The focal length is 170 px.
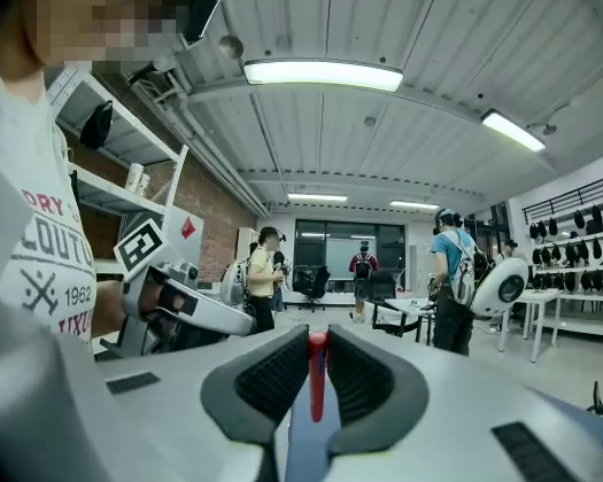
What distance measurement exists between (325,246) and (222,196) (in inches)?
102.39

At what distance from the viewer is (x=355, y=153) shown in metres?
2.41

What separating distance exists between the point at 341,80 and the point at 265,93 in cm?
92.7

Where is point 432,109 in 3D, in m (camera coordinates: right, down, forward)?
(1.219, -1.264, 1.121)

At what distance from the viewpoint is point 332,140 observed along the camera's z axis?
2.19 meters

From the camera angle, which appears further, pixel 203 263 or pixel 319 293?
pixel 319 293

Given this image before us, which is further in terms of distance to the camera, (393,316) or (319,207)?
(319,207)

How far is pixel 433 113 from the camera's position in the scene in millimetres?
1355

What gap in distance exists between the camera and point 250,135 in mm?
2220

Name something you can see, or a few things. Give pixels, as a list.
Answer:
- pen [316, 380]

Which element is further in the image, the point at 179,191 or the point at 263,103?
the point at 179,191

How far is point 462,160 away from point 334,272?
3611 millimetres

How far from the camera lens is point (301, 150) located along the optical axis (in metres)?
2.51

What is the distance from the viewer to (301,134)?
2146mm

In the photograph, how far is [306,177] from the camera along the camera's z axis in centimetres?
304.3

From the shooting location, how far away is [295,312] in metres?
3.89

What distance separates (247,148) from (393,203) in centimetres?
299.5

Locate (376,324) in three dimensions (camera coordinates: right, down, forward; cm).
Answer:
(87.1, 100.8, 184.3)
